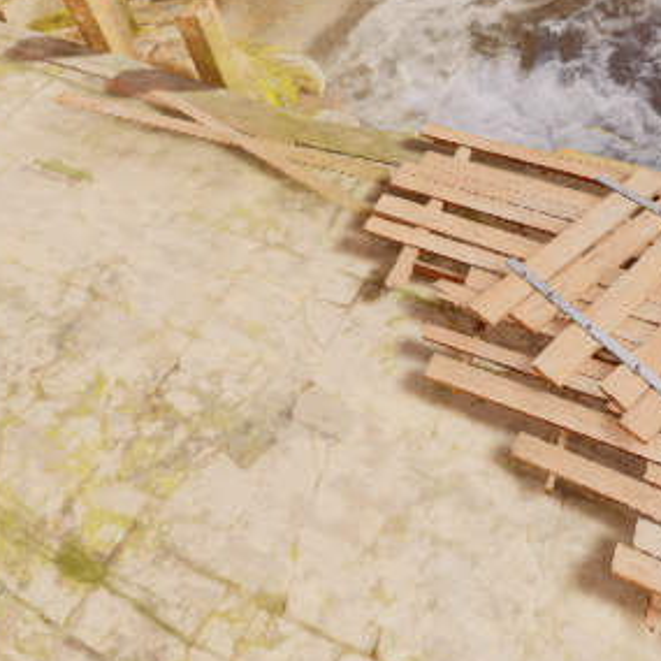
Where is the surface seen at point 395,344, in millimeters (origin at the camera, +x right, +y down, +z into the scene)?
(566, 61, 6610)

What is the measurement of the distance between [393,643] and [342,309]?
8.77ft

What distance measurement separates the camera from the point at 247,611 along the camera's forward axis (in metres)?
5.52

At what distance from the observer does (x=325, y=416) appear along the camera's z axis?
626cm

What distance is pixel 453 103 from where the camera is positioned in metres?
10.6

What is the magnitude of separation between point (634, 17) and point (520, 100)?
2.79 m

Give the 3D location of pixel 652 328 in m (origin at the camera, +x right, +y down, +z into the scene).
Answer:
(2.67, -0.07, 6.24)

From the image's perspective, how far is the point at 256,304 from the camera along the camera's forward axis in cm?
693

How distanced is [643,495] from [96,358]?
4.49 meters

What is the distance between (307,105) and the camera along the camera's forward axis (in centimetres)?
1030

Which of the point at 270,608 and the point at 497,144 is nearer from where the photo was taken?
the point at 270,608

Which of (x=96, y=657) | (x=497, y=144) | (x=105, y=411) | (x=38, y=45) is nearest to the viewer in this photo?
(x=96, y=657)

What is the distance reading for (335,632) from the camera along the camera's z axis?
540cm

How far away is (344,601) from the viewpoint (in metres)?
5.49

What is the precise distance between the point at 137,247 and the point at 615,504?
15.7 feet

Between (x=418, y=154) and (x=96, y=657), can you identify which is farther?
(x=418, y=154)

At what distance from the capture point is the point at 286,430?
244 inches

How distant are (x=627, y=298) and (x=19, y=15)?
30.2 ft

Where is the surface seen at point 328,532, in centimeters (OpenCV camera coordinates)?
(-1, 136, 574)

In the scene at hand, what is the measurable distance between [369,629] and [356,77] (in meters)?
8.23

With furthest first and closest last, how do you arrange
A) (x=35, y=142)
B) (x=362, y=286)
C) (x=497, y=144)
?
(x=35, y=142)
(x=497, y=144)
(x=362, y=286)

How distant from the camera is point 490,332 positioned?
21.7 ft
